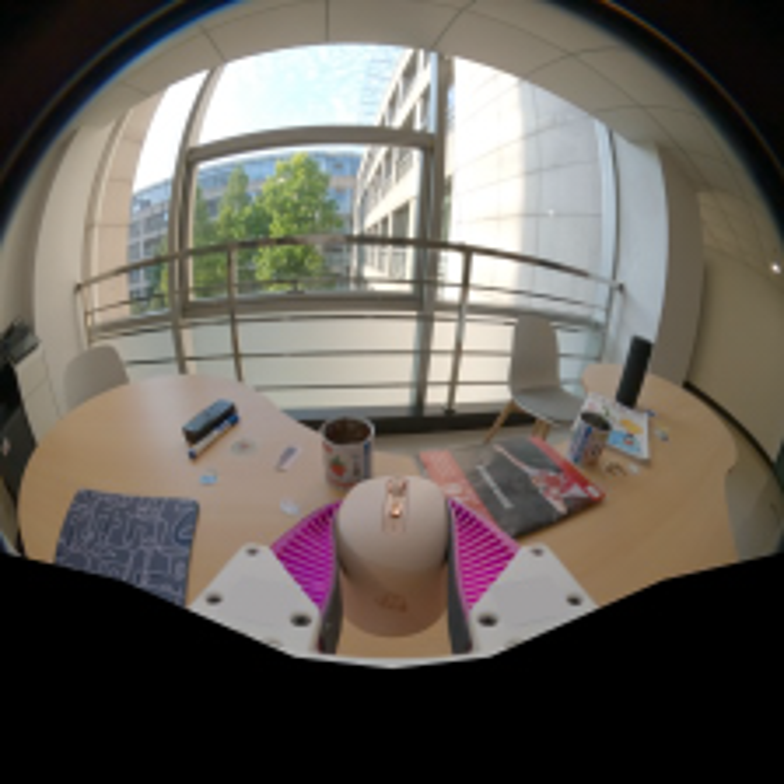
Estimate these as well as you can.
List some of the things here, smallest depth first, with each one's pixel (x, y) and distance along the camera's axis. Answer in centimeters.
- colorful paper booklet: [523, 484]; 44.7 cm
- metal tin can: [348, 442]; 45.6 cm
- metal tin can: [589, 435]; 46.8 cm
- colorful paper booklet: [628, 432]; 58.8 cm
- black cylindrical speaker: [638, 358]; 67.3 cm
- gray chair: [533, 379]; 152.9 cm

